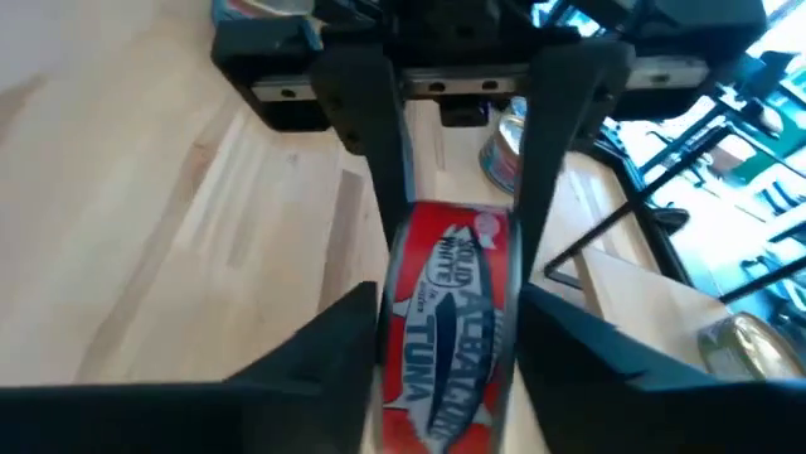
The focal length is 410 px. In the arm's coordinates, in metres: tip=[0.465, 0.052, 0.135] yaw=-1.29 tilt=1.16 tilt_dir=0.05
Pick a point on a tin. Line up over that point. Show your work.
Tin: pixel (451, 289)
Going straight down, the gripper lands at: (450, 297)
Offset right in the picture: about -0.009 m
Offset up in the picture: about -0.011 m
Picture right, in the arm's axes = (cos(yaw), sin(yaw)) = (cos(-1.29), sin(-1.29)) = (0.277, -0.961)
Picture up, in the arm's axes = (-sin(yaw), cos(yaw)) = (0.961, 0.277)
Move = offset right * picture right + offset up * picture up = -0.009 * (0.277, -0.961) + (-0.011) * (0.961, 0.277) = (-0.013, 0.006) m
Target = tip + move = (0.465, 0.052) + (-0.013, 0.006) = (0.452, 0.058) m
Distance to move = sqrt((-0.013)^2 + 0.006^2) = 0.014 m
Lined up already (within 0.02 m)? 0.014 < 0.02, so yes
